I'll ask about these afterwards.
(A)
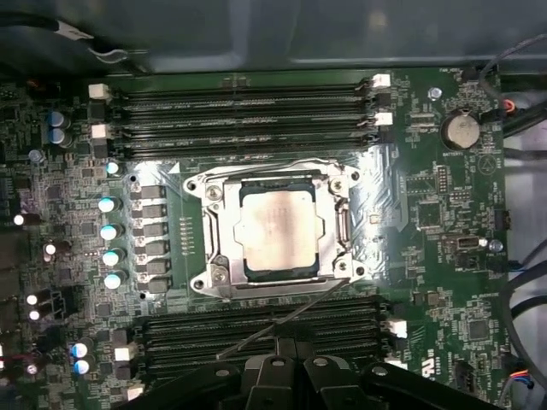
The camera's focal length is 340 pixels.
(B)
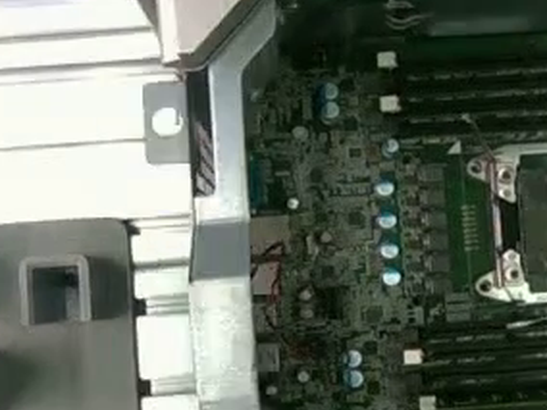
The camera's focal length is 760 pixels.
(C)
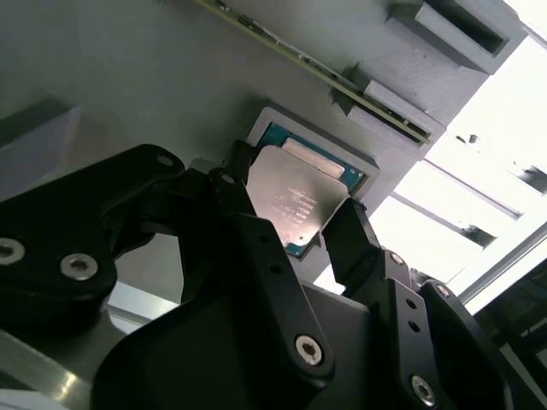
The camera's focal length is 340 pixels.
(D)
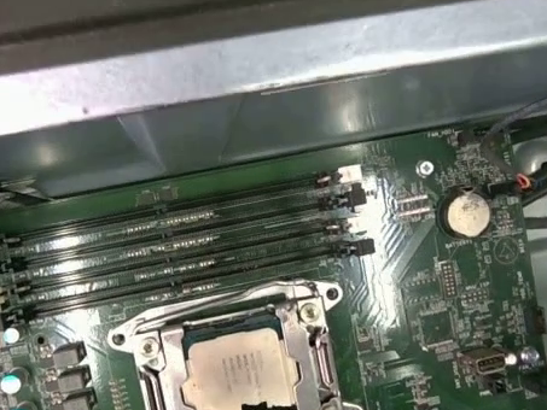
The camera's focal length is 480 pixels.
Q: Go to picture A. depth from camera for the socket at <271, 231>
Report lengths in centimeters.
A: 18.9 cm.
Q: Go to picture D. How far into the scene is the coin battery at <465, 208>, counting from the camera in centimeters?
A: Close to 21.9 cm.
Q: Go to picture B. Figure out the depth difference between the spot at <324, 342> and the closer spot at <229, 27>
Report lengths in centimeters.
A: 12.6 cm.
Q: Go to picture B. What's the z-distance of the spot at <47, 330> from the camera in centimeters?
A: I'd say 37.0 cm.
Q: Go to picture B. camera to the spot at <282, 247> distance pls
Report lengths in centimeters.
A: The camera is 33.1 cm from the spot at <282, 247>.
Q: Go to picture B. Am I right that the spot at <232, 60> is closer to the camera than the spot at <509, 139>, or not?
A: Yes.
